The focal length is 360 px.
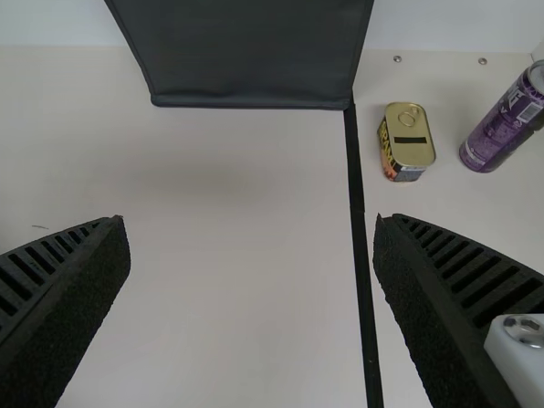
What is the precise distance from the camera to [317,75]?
482 mm

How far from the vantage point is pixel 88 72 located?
0.568 meters

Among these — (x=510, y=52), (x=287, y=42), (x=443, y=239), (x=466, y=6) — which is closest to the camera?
(x=443, y=239)

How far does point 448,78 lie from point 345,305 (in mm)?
401

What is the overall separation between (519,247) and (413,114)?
0.717ft

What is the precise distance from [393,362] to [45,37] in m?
0.698

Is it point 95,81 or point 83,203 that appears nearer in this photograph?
point 83,203

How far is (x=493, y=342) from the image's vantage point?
6.2cm

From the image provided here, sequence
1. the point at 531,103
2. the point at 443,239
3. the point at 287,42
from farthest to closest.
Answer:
the point at 287,42 > the point at 531,103 > the point at 443,239

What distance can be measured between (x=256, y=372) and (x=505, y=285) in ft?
1.191

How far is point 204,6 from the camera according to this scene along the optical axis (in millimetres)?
387

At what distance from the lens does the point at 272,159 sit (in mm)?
501

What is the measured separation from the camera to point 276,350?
1.313 ft

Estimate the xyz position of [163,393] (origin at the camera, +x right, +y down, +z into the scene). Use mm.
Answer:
(-116, 203, 383)

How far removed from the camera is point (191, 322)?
413 mm

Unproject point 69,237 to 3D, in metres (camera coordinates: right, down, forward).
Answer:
(-0.055, 0.009, 0.097)

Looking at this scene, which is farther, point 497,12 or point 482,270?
point 497,12

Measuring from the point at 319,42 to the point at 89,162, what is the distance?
347 millimetres

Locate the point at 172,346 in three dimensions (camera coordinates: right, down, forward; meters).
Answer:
(-0.111, 0.160, 0.402)

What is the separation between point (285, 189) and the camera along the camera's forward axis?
0.483 meters

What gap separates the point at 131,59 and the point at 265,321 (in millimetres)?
459

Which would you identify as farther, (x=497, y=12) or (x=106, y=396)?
(x=497, y=12)

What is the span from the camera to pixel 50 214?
1.536 ft
